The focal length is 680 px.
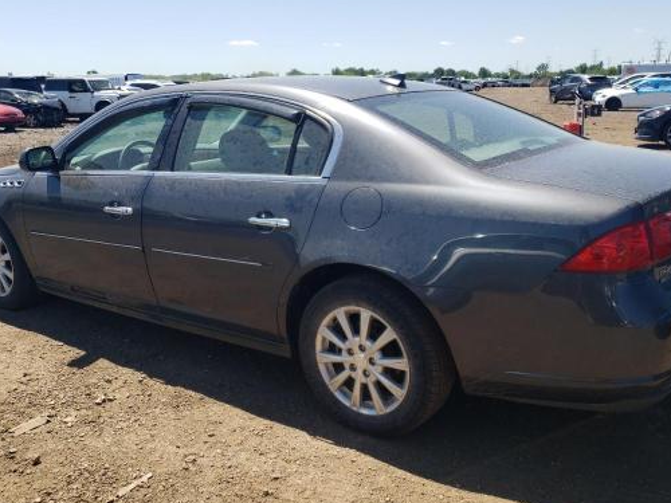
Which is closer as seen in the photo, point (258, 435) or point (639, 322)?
point (639, 322)

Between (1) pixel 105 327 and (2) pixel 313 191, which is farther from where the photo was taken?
(1) pixel 105 327

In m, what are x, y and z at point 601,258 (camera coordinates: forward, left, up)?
(2.44, -0.96, -0.02)

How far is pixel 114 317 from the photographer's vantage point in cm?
475

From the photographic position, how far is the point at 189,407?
3462 millimetres

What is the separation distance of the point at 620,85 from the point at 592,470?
3320 cm

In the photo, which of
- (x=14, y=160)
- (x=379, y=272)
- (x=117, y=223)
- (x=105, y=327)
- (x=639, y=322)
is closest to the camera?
(x=639, y=322)

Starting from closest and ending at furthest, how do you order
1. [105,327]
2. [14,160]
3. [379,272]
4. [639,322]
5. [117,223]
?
[639,322] < [379,272] < [117,223] < [105,327] < [14,160]

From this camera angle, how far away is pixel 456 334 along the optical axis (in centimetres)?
272

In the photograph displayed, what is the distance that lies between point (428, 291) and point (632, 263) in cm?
76

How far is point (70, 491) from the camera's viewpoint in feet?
9.16

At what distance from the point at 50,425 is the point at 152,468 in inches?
28.7

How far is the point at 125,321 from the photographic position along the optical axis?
4.68m

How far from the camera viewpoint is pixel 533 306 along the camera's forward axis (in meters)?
2.54

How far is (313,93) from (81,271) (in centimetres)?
188

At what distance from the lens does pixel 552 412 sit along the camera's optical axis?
3.28 m

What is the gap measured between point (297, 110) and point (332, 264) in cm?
83

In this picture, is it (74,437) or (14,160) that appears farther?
(14,160)

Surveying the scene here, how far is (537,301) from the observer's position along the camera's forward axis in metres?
2.53

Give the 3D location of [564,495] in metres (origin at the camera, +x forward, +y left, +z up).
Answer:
(2.65, -0.90, -0.96)

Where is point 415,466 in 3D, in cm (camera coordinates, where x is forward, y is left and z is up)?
(288, -34, -92)

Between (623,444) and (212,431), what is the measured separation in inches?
73.6

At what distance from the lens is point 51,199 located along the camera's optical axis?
421 centimetres
